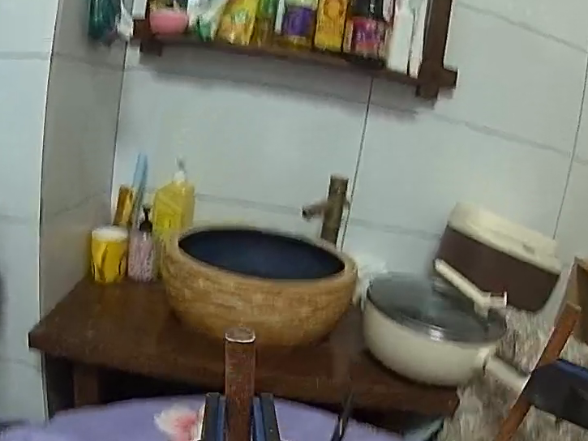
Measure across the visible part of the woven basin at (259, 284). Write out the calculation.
Physical size ~ 36.0 cm
Edge pixels: (158, 265), (348, 309)
Size in the image = sqrt((348 - 158)**2 + (309 - 265)**2) = 195 px
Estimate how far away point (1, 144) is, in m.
0.795
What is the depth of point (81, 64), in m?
0.865
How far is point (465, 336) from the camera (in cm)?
79.1
